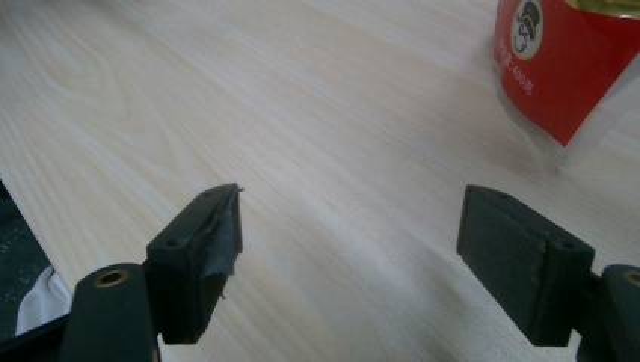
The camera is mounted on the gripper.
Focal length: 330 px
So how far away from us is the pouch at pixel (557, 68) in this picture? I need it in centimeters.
11.3 centimeters

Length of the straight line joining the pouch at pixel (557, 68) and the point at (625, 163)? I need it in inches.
2.2 inches

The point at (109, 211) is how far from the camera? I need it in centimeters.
14.4 centimeters

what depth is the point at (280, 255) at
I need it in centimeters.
12.8 centimeters

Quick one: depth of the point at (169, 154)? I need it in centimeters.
15.7 centimeters

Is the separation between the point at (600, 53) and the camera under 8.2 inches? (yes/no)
yes

